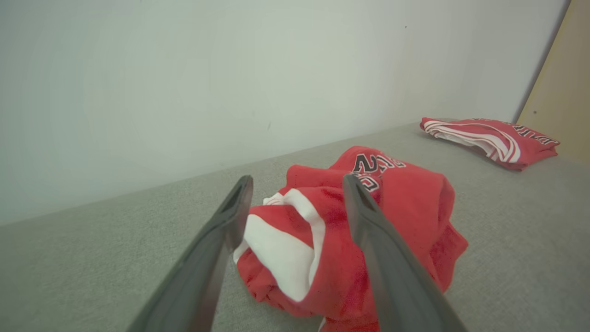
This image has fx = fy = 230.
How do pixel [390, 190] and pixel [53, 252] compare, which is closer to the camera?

Pixel [390, 190].

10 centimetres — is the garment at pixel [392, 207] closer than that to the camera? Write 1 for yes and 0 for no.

0

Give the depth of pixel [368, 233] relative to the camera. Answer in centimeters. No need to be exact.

Around 8 centimetres.

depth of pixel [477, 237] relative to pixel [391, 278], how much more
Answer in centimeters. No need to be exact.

Around 16 centimetres.

